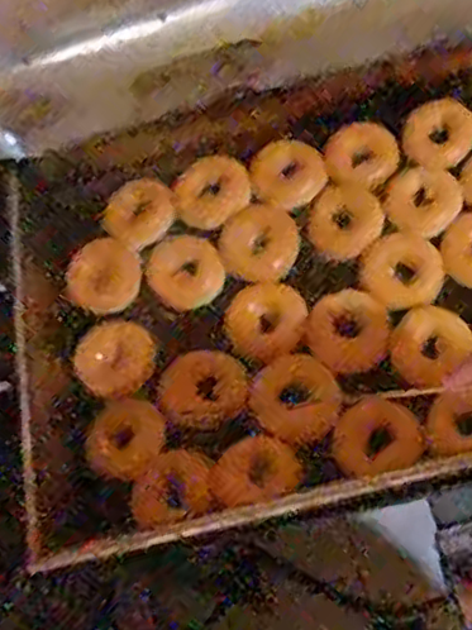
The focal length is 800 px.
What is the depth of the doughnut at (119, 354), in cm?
89.7
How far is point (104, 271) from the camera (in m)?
0.918
